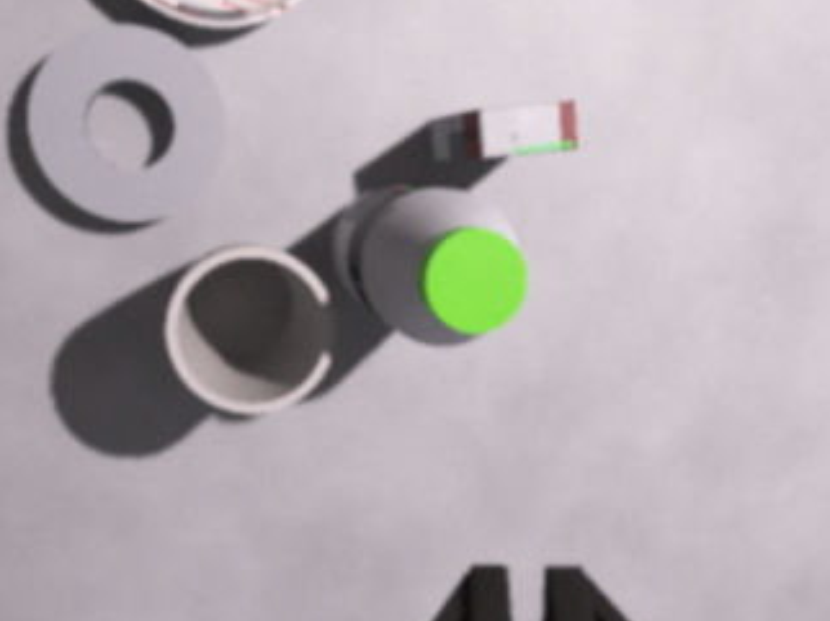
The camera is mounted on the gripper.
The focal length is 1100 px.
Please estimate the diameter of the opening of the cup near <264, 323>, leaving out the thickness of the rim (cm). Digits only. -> 5
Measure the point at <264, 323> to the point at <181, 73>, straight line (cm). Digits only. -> 10
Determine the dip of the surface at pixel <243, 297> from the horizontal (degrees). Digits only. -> 0
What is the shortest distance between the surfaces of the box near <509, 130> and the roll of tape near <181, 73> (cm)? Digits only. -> 8
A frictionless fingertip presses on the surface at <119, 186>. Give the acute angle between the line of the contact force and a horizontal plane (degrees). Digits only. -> 90
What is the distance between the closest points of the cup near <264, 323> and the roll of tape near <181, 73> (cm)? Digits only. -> 2
